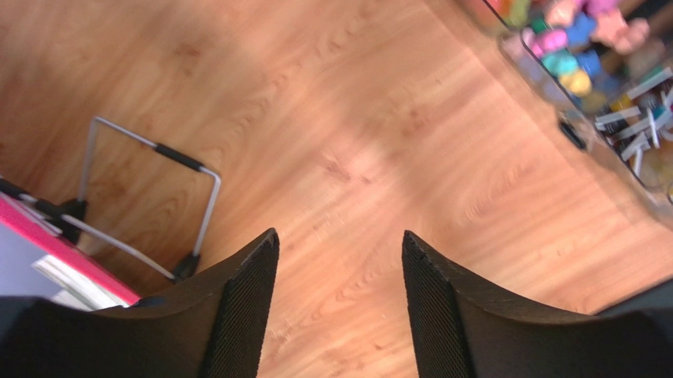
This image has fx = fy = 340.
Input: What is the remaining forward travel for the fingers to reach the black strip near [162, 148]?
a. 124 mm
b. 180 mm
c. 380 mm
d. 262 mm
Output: b
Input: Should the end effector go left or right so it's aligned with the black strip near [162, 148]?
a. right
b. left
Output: b
